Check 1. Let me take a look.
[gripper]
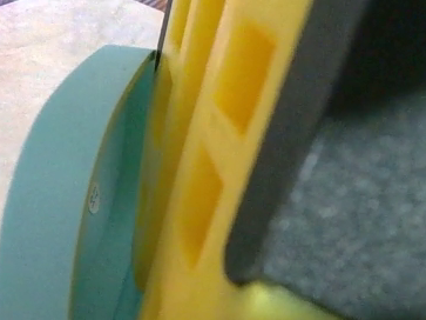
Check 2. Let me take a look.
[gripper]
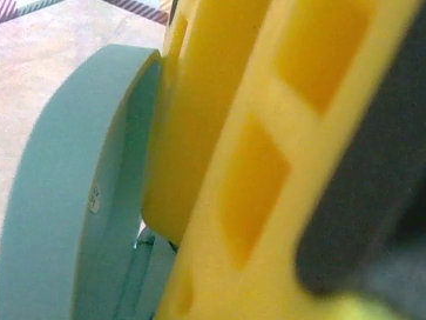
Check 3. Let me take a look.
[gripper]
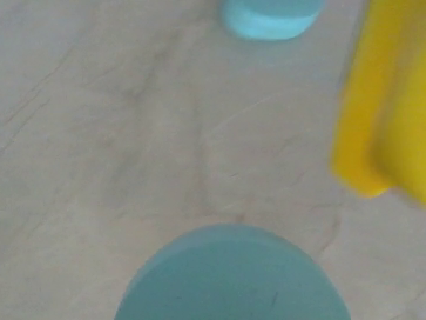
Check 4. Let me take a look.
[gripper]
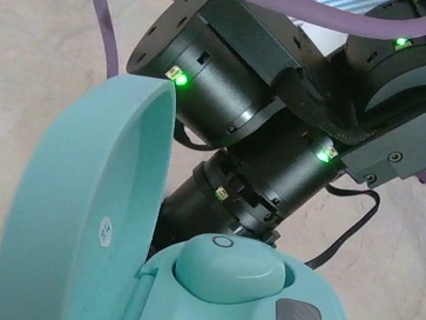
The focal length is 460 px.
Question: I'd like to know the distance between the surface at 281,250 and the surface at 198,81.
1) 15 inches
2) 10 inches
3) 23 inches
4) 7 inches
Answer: 2) 10 inches

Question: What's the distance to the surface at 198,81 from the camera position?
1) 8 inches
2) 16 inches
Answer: 1) 8 inches

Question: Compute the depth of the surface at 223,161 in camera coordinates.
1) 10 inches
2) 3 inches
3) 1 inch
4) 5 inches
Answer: 1) 10 inches

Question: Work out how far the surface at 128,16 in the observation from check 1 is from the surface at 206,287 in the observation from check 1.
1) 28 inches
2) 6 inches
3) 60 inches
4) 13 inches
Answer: 1) 28 inches

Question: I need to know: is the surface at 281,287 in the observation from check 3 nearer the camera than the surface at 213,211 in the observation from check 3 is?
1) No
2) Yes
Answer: 2) Yes

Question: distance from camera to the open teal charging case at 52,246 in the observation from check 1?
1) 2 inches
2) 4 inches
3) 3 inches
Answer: 1) 2 inches

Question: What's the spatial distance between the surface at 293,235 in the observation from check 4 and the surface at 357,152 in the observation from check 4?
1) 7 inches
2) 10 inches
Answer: 2) 10 inches

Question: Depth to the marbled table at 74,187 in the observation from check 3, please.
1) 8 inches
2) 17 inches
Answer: 1) 8 inches

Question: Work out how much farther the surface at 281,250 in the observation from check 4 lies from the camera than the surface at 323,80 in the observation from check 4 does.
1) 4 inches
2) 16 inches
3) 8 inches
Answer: 3) 8 inches

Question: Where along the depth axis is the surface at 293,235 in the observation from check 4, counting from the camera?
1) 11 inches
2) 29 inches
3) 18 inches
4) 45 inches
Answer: 3) 18 inches

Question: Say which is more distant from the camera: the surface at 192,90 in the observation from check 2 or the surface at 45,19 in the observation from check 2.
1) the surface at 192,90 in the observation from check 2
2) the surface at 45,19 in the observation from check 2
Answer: 2) the surface at 45,19 in the observation from check 2

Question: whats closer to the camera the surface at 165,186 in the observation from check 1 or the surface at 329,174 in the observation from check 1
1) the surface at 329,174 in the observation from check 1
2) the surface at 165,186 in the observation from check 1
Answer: 1) the surface at 329,174 in the observation from check 1

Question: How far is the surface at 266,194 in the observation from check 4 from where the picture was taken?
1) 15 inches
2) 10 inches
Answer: 2) 10 inches

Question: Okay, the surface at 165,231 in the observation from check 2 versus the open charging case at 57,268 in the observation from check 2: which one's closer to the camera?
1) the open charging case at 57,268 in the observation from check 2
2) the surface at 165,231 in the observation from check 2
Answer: 1) the open charging case at 57,268 in the observation from check 2

